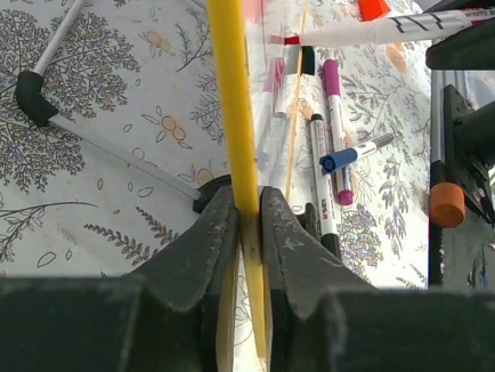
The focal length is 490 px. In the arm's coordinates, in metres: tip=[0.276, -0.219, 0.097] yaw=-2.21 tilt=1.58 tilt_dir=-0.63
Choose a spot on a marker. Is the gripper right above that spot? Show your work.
Marker: pixel (422, 26)
Going straight down, the gripper lands at: (112, 292)
Gap right in the picture ≈ 0.043 m
Gap up in the picture ≈ 0.070 m
Picture right, in the arm's axes = (cos(yaw), sin(yaw)) = (cos(-2.21), sin(-2.21)) = (-0.597, -0.803)
Picture up, in the arm's axes = (-sin(yaw), cos(yaw)) = (0.803, -0.597)
Move = gap right · picture right + gap up · picture up = 0.043 · (-0.597, -0.803) + 0.070 · (0.803, -0.597) = (0.031, -0.076) m
Goal = tip + move = (0.276, -0.219) + (0.031, -0.076) = (0.307, -0.295) m
Length of the move = √(0.031² + (-0.076)²) = 0.082 m
Lined up (within 0.02 m)? 0.082 ≥ 0.02, so no
